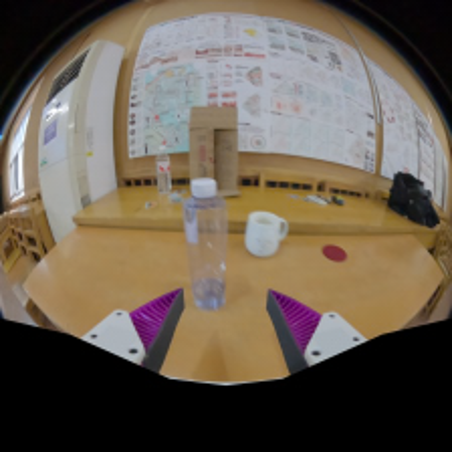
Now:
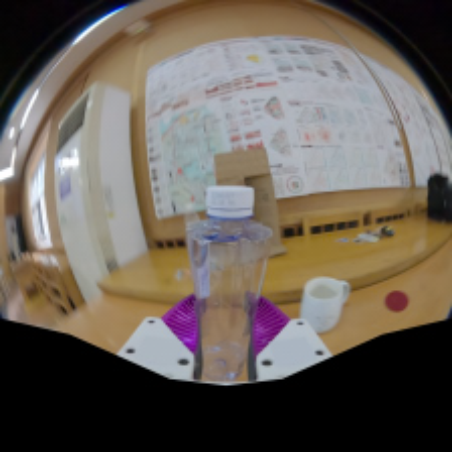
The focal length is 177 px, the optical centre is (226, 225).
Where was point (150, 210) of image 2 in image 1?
[123, 151]
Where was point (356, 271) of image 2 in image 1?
[297, 218]
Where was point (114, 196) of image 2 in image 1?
[94, 137]
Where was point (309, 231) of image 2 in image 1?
[265, 184]
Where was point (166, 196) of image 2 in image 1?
[140, 139]
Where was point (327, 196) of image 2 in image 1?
[286, 158]
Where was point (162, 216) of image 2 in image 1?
[134, 156]
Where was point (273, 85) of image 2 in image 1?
[260, 57]
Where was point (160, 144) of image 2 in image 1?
[143, 92]
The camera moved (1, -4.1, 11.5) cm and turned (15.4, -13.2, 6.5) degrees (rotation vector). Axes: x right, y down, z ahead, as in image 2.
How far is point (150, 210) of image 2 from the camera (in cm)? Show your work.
Match in image 1: (123, 151)
Lens distortion: too large to triangulate
Estimated depth ~ 100.9 cm
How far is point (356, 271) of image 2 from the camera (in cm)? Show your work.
Match in image 1: (297, 218)
Lens distortion: too large to triangulate
Estimated depth ~ 37.6 cm
